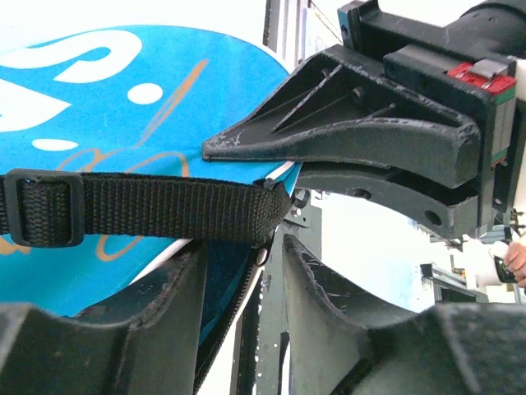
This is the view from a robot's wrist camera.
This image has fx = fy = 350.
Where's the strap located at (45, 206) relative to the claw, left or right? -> Left, as far as I can tell.
